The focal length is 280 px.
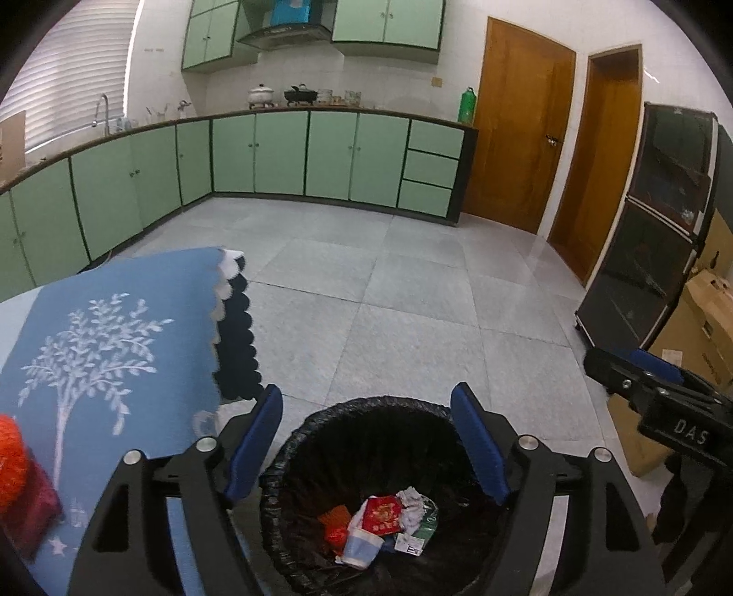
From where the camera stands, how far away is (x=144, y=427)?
127 millimetres

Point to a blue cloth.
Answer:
(115, 331)

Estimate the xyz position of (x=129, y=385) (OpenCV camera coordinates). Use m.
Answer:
(-0.175, 0.054, 0.147)

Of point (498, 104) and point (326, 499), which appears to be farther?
point (498, 104)

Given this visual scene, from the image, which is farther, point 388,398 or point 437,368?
point 437,368

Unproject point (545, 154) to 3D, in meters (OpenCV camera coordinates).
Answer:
(1.588, -1.407, 1.829)

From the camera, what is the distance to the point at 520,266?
158.9 centimetres

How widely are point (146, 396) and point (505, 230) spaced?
2.509 meters

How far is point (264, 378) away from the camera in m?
0.764

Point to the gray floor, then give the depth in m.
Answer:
(412,298), 1.157 m

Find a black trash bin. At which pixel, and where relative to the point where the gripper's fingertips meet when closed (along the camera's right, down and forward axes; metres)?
(292,463), offset (-0.097, 0.164, 0.193)

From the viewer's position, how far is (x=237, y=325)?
0.423m

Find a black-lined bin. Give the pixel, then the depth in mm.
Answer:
(292, 441), 340 mm

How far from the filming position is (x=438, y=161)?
1671 mm

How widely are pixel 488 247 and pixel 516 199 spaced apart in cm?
89.3

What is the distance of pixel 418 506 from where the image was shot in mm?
431

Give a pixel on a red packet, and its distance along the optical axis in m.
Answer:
[384, 515], 0.422 m

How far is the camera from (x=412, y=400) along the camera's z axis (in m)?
0.418

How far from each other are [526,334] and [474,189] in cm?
166.7

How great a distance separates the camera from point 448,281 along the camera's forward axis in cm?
130.4

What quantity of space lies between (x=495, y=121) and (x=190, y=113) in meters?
2.805

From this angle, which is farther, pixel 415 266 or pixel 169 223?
pixel 169 223
